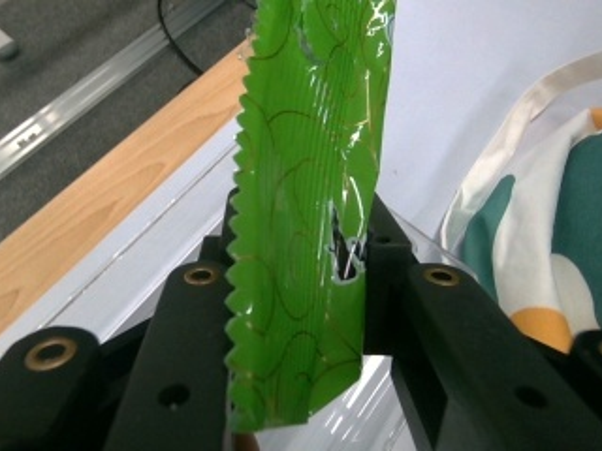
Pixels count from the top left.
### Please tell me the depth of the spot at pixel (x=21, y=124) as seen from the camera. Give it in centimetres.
Around 104.0 centimetres.

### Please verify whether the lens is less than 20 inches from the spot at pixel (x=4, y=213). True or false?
False.

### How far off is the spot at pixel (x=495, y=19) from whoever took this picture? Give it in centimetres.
Around 42.0 centimetres.

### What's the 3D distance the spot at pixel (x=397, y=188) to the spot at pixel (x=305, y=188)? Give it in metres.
Around 0.268 metres.

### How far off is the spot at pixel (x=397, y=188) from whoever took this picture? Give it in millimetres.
Around 328 millimetres.

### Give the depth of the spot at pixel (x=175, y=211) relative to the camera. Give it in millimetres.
Around 296 millimetres.

